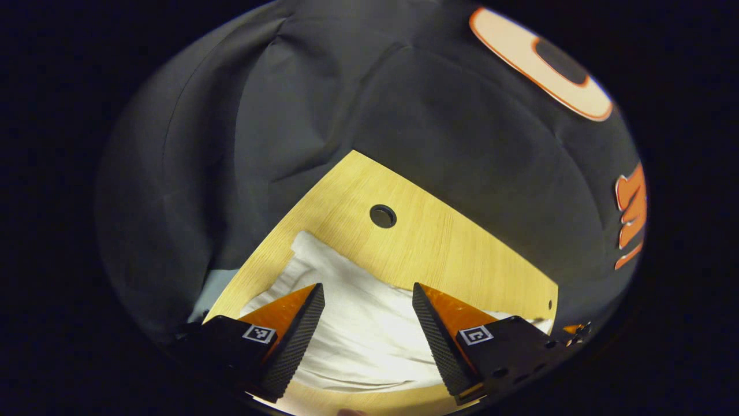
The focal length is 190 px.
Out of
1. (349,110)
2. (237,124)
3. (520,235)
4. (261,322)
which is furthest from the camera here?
(520,235)

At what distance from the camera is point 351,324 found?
0.19 m

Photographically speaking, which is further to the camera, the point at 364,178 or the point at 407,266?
the point at 364,178

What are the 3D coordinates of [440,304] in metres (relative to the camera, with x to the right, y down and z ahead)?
(0.048, 0.070, 0.103)

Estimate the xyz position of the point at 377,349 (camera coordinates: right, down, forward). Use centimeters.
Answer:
(1.1, 20.3, 17.6)

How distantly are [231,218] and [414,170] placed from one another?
0.47 m

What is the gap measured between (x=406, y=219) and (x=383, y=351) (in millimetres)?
267

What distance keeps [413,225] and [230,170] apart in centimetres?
38.8

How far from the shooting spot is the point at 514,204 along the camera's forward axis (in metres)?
0.33

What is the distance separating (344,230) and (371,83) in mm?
291

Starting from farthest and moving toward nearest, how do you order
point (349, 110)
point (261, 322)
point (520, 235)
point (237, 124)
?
point (520, 235) → point (349, 110) → point (237, 124) → point (261, 322)

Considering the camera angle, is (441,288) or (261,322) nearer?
(261,322)

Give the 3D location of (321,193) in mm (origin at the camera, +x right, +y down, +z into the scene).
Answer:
(-84, -37, 320)

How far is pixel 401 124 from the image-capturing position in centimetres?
31.0

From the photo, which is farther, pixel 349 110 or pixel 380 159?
pixel 380 159

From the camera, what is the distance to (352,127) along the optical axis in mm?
350

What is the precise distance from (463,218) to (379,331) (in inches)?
14.47

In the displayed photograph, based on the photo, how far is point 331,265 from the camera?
23.3 centimetres

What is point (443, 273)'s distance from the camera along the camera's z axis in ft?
1.01

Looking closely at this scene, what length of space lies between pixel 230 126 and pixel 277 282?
0.981 ft

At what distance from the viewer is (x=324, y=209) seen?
0.985 feet

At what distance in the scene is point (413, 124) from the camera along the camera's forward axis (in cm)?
30.0

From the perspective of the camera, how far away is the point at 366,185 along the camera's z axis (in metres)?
0.37
